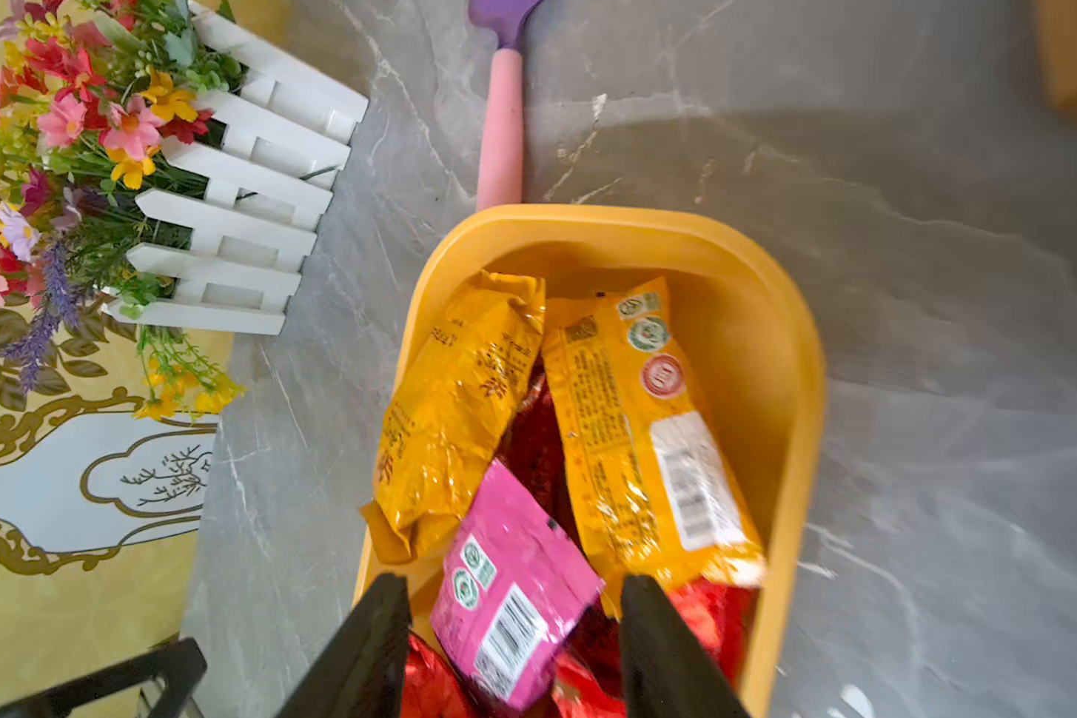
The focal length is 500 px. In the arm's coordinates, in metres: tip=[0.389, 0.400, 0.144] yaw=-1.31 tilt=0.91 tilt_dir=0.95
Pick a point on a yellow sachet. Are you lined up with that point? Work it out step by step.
Yellow sachet: pixel (659, 509)
Spot straight below the gripper: (673, 530)
Error right in the image ≈ -0.003 m
Error up in the image ≈ 0.005 m
Image right, in the arm's axes = (cos(yaw), sin(yaw)) = (cos(-1.31), sin(-1.31)) = (0.258, -0.966)
Image up, in the arm's axes = (-sin(yaw), cos(yaw)) = (0.966, 0.258)
Move = error right * image right + error up * image up = -0.003 * (0.258, -0.966) + 0.005 * (0.966, 0.258) = (0.004, 0.004) m
Target = tip + move = (0.389, 0.400) + (0.004, 0.004) = (0.393, 0.404) m
Distance to move = sqrt(0.004^2 + 0.004^2) = 0.006 m
Lined up (within 0.02 m)? 0.006 < 0.02, so yes
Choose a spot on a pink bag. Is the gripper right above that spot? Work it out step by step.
Pink bag: pixel (521, 586)
Spot straight below the gripper: (673, 530)
Error right in the image ≈ -0.046 m
Error up in the image ≈ -0.021 m
Image right, in the arm's axes = (cos(yaw), sin(yaw)) = (cos(-1.31), sin(-1.31)) = (0.258, -0.966)
Image up, in the arm's axes = (-sin(yaw), cos(yaw)) = (0.966, 0.258)
Move = error right * image right + error up * image up = -0.046 * (0.258, -0.966) + (-0.021) * (0.966, 0.258) = (-0.032, 0.039) m
Target = tip + move = (0.389, 0.400) + (-0.032, 0.039) = (0.357, 0.439) m
Distance to move = sqrt((-0.032)^2 + 0.039^2) = 0.050 m
Lined up (within 0.02 m)? 0.050 >= 0.02, so no
